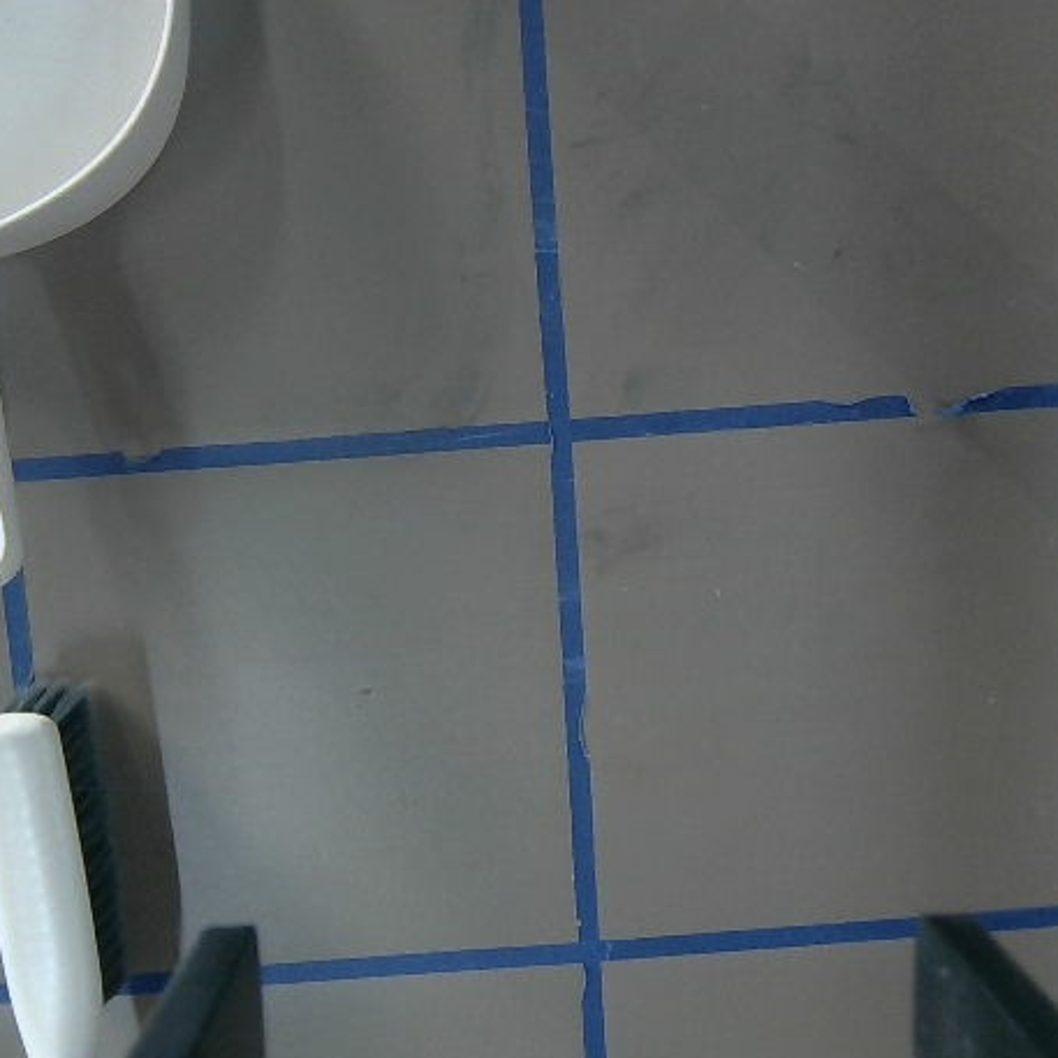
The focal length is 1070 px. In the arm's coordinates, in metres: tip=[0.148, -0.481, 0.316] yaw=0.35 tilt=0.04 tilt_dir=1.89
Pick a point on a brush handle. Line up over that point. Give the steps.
Brush handle: pixel (17, 765)
Going straight down, the gripper lands at: (532, 649)
Gap right in the picture ≈ -0.205 m
Gap up in the picture ≈ -0.036 m
Picture right, in the arm's axes = (cos(yaw), sin(yaw)) = (cos(0.35), sin(0.35)) = (0.939, 0.343)
Picture up, in the arm's axes = (-sin(yaw), cos(yaw)) = (-0.343, 0.939)
Move = gap right · picture right + gap up · picture up = -0.205 · (0.939, 0.343) + (-0.036) · (-0.343, 0.939) = (-0.180, -0.104) m
New position = tip + move = (0.148, -0.481) + (-0.180, -0.104) = (-0.032, -0.585) m
Distance to move = √((-0.180)² + (-0.104)²) = 0.208 m
Lined up before moving (within 0.02 m)? 0.208 ≥ 0.02, so no
